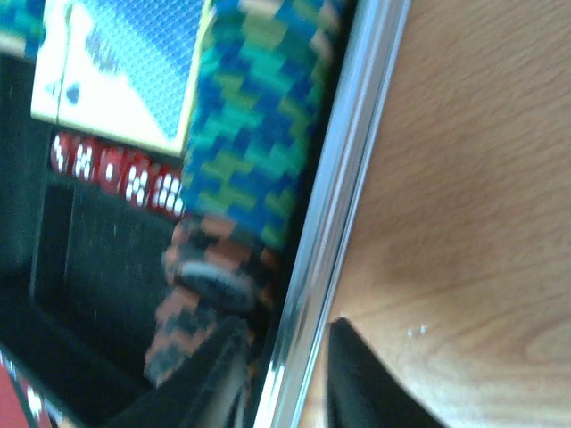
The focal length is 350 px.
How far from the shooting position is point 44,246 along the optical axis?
182 millimetres

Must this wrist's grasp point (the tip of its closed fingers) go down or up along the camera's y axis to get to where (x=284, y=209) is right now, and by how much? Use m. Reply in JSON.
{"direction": "up", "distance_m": 0.033}

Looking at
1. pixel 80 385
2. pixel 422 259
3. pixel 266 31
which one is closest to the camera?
pixel 266 31

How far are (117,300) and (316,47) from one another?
14.9cm

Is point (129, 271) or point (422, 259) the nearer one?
point (422, 259)

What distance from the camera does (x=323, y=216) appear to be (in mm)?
89

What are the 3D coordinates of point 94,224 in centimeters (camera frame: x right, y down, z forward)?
(-9.7, 0.6, 17.6)

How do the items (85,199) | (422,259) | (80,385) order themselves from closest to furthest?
(422,259) < (80,385) < (85,199)

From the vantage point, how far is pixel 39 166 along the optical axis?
183 mm

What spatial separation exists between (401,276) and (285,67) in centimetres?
7.1

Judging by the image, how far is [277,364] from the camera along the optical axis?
0.316 feet

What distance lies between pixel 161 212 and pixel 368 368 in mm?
96

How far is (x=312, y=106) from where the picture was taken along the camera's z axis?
9.2cm

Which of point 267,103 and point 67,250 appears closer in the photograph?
point 267,103

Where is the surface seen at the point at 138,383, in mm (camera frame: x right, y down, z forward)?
(-63, 74, 148)

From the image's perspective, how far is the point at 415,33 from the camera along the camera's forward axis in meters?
0.104

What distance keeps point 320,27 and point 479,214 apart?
2.61 inches

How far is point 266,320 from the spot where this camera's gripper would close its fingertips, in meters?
0.009

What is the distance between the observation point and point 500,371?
9.7 cm

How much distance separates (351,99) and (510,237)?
0.190ft

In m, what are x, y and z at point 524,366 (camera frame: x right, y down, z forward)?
(0.065, 0.042, 0.094)

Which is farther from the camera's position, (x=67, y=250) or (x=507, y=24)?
(x=67, y=250)

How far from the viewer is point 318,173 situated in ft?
0.296

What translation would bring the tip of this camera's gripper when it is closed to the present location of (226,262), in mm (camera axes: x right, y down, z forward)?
(-18, -19, 1)

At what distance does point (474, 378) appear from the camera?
0.100 meters

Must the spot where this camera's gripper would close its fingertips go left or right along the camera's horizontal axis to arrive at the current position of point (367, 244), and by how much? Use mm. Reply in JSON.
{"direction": "right", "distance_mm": 25}

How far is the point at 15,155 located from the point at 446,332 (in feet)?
0.728
